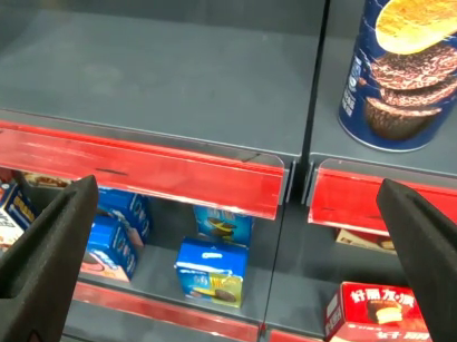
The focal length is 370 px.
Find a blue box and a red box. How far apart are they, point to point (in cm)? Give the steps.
Blue box: at (211, 267), depth ≈ 50.8 cm
Red box: at (383, 314), depth ≈ 48.1 cm
Offset across the image ≈ 23.4 cm
Depth offset = 50.8 − 48.1 = 2.7 cm
Total distance = √(offset across the image² + depth offset²) = √(23.4² + 2.7²) = 23.6 cm
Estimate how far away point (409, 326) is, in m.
0.474
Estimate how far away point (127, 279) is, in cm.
60.6
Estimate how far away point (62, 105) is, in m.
0.288
